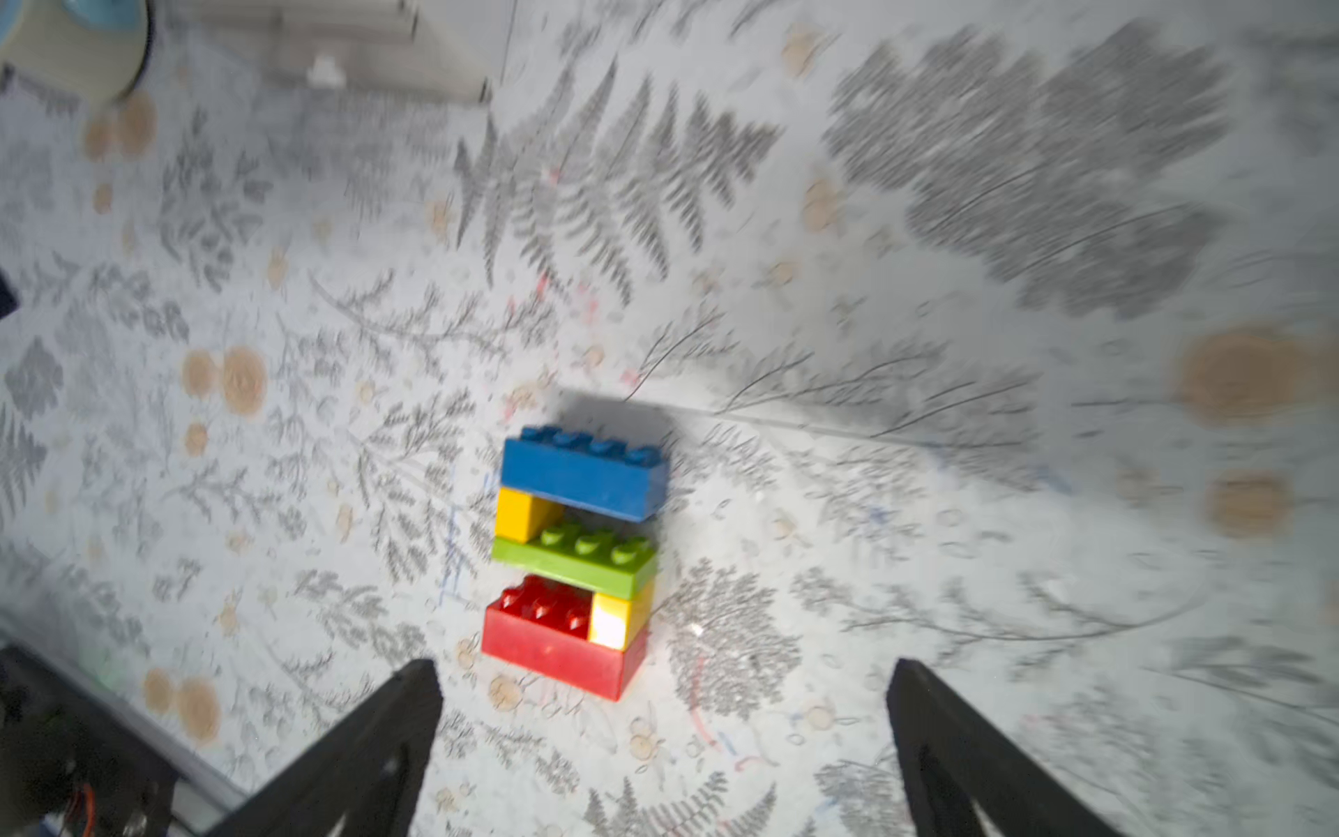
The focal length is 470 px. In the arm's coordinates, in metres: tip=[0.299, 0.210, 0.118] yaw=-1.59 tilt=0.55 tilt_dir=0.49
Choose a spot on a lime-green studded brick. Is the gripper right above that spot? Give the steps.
Lime-green studded brick: at (583, 559)
Going straight down, the gripper lands at: (738, 551)
Error right in the picture: about -0.057 m
Error up in the picture: about 0.000 m
Picture right, in the arm's axes = (cos(yaw), sin(yaw)) = (cos(-1.59), sin(-1.59)) = (-0.019, -1.000)
Picture up, in the arm's axes = (-sin(yaw), cos(yaw)) = (1.000, -0.019)
Move = error right * picture right + error up * picture up = -0.057 * (-0.019, -1.000) + 0.000 * (1.000, -0.019) = (0.001, 0.057) m
New position = tip + move = (0.299, 0.210) + (0.001, 0.057) = (0.300, 0.267) m
Length of the move = sqrt(0.001^2 + 0.057^2) = 0.057 m
Lined up (within 0.02 m)? 0.057 >= 0.02, so no
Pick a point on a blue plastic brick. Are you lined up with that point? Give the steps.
Blue plastic brick: at (583, 472)
Going straight down, the gripper lands at: (738, 551)
Error right in the picture: about -0.056 m
Error up in the picture: about 0.032 m
Picture right, in the arm's axes = (cos(yaw), sin(yaw)) = (cos(-1.59), sin(-1.59)) = (-0.019, -1.000)
Picture up, in the arm's axes = (-sin(yaw), cos(yaw)) = (1.000, -0.019)
Move = error right * picture right + error up * picture up = -0.056 * (-0.019, -1.000) + 0.032 * (1.000, -0.019) = (0.033, 0.055) m
New position = tip + move = (0.299, 0.210) + (0.033, 0.055) = (0.332, 0.265) m
Length of the move = sqrt(0.033^2 + 0.055^2) = 0.064 m
Lined up (within 0.02 m)? 0.064 >= 0.02, so no
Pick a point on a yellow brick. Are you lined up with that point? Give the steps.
Yellow brick: at (527, 515)
Going straight down, the gripper lands at: (738, 551)
Error right in the picture: about -0.081 m
Error up in the picture: about 0.014 m
Picture right, in the arm's axes = (cos(yaw), sin(yaw)) = (cos(-1.59), sin(-1.59)) = (-0.019, -1.000)
Picture up, in the arm's axes = (-sin(yaw), cos(yaw)) = (1.000, -0.019)
Move = error right * picture right + error up * picture up = -0.081 * (-0.019, -1.000) + 0.014 * (1.000, -0.019) = (0.016, 0.081) m
New position = tip + move = (0.299, 0.210) + (0.016, 0.081) = (0.315, 0.291) m
Length of the move = sqrt(0.016^2 + 0.081^2) = 0.083 m
Lined up (within 0.02 m)? 0.083 >= 0.02, so no
